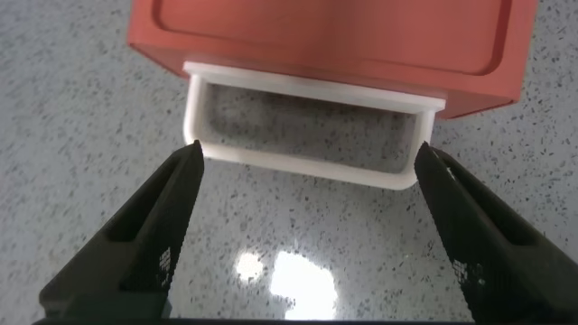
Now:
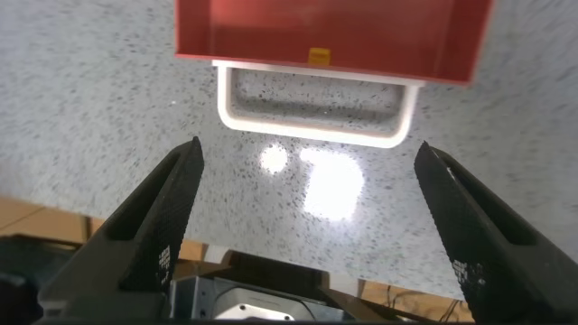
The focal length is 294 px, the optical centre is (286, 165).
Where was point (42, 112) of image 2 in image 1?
out of view
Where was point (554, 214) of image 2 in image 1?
out of view
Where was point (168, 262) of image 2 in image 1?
on the gripper
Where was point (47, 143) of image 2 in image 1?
out of view
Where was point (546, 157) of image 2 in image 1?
out of view
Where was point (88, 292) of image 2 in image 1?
on the gripper
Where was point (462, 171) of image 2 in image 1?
on the gripper
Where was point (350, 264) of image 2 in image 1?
out of view
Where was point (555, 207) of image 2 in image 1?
out of view
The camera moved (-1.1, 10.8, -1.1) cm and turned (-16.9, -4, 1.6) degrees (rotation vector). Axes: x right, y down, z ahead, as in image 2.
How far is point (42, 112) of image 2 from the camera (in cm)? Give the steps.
In image 1: out of view, so can't triangulate
Depth by eye ≈ 29.8 cm
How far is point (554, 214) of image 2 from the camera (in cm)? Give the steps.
In image 1: out of view, so can't triangulate
Depth by eye ≈ 26.4 cm
